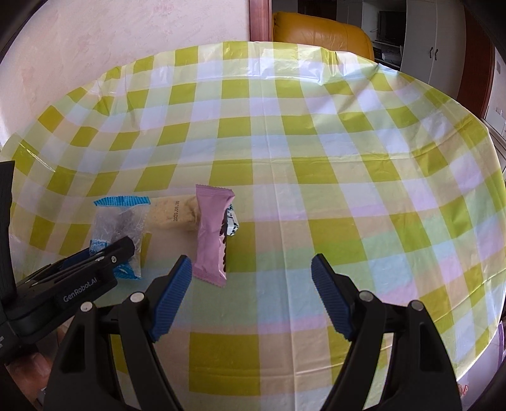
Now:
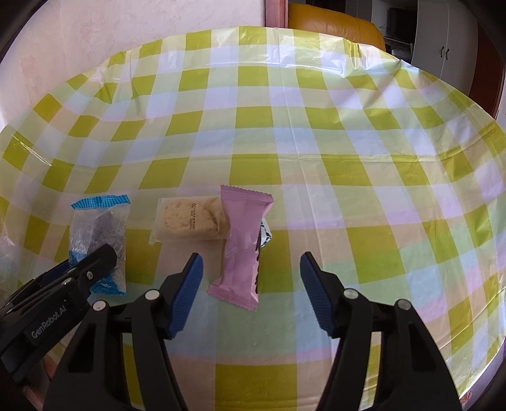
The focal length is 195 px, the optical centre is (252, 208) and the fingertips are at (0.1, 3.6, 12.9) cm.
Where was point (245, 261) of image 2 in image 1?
[212, 242]
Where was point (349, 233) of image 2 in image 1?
[310, 224]
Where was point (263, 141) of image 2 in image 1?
[241, 148]
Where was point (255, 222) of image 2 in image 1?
[219, 211]
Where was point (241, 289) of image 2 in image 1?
[210, 267]
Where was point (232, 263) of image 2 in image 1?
[203, 245]
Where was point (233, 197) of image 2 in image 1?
[205, 193]
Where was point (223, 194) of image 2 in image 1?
[197, 192]
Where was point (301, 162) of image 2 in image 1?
[272, 165]
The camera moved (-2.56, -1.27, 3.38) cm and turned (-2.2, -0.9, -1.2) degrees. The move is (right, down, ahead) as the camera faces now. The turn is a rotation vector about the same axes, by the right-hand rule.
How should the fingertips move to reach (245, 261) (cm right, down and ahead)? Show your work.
In image 1: (212, 242)
Lens distortion: small
With the camera's turn undone = (212, 242) rotated by (2.2, 0.9, 1.2) degrees = (215, 233)
Parallax in x = 215 - 245 = -30 px
Pixels from centre = 215 - 252 = -37 px
Depth = (focal length · move right - pixels from centre · move ahead) / parallax = (195 · (-2.56) - (-37) · 3.38) / (-30) = (-499.2 - (-125.06)) / (-30) = -374.14 / (-30) = 12.5 cm
Right of the camera = (x - centre x) · depth / focal length = (245 - 252) · 12.5 / 195 = -0.4 cm
Down from the camera = (y - centre y) · depth / focal length = (261 - 208) · 12.5 / 195 = 3.4 cm
From the fingertips = (right, down, depth) - fingertips = (-0.4, 3.4, 12.5) - (0.1, 3.6, 12.9) = (-0.5, -0.2, -0.4) cm
Is that point where the fingertips would close? yes
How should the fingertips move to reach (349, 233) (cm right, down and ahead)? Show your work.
In image 1: (310, 224)
Lens distortion: too large to triangulate
Estimated depth ≈ 16.6 cm
Right of the camera ≈ 9.1 cm
Down from the camera ≈ 2.3 cm
From the fingertips = (right, down, depth) - fingertips = (9.1, 2.3, 16.6) - (0.1, 3.6, 12.9) = (9.0, -1.3, 3.7) cm
Is that point where the fingertips would close? no
